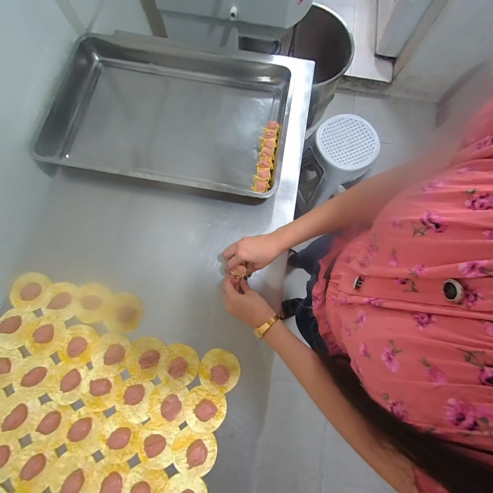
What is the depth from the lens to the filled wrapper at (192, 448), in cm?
40.5
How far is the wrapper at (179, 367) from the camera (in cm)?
44.3
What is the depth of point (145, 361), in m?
0.434
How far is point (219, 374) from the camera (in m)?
0.425
